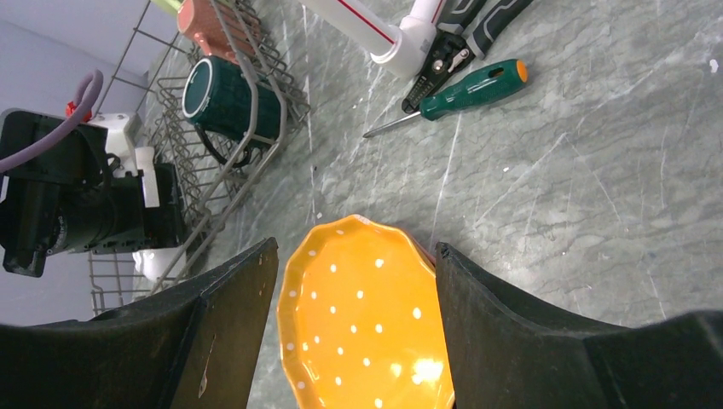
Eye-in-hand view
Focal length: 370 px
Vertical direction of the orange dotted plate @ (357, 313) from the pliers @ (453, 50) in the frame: down
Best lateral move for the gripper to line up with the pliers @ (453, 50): right.
